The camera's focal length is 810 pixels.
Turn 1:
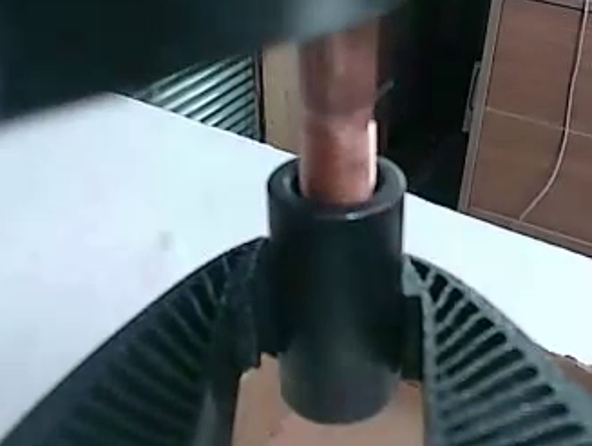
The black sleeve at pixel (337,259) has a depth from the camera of 11.9 centimeters.
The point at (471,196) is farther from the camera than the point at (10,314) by 88.9 centimeters.
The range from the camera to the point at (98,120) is 57.0 centimeters.
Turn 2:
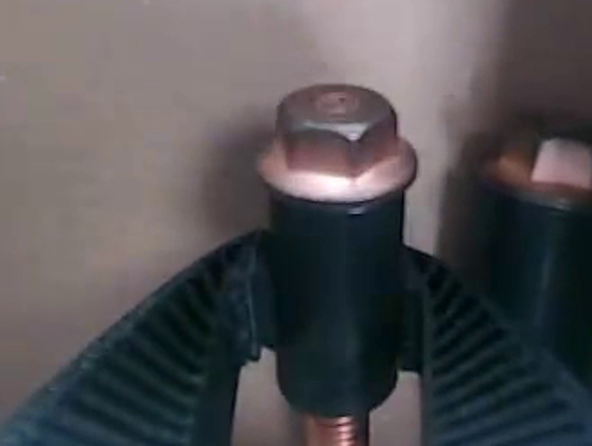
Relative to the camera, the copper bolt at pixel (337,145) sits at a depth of 10.7 centimeters.
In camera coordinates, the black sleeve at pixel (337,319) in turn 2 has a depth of 12.2 centimeters.
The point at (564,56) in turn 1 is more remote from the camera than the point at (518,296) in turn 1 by 67.3 centimeters.
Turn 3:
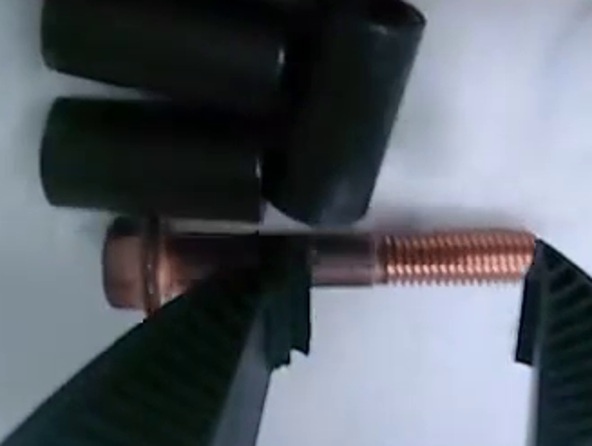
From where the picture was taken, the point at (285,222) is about 14.4 centimeters away.
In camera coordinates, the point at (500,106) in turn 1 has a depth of 119.2 centimeters.
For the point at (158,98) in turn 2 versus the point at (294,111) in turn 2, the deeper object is the point at (158,98) in turn 2.
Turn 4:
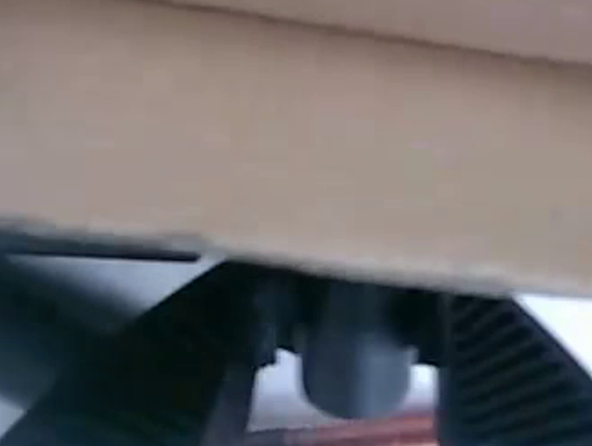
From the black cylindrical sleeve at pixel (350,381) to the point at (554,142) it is 5.6 centimeters.
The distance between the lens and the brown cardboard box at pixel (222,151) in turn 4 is 7.6 centimeters.
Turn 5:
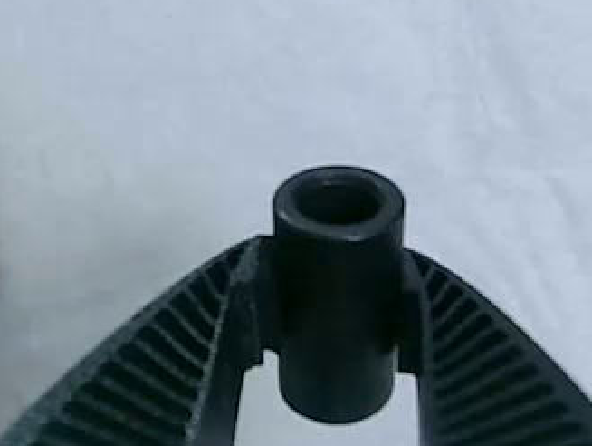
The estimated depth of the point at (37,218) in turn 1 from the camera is 47.5 centimeters.
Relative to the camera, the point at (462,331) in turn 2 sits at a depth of 10.8 centimeters.
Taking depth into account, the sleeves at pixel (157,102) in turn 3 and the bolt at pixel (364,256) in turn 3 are 4.3 centimeters apart.
